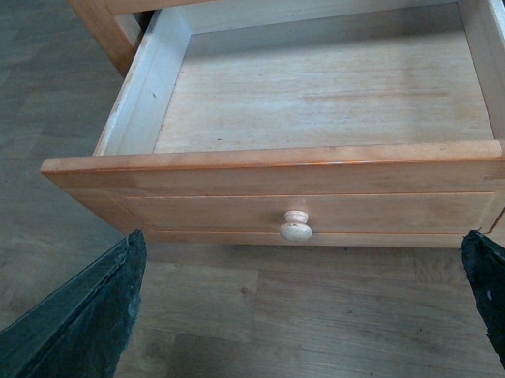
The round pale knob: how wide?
Around 20 mm

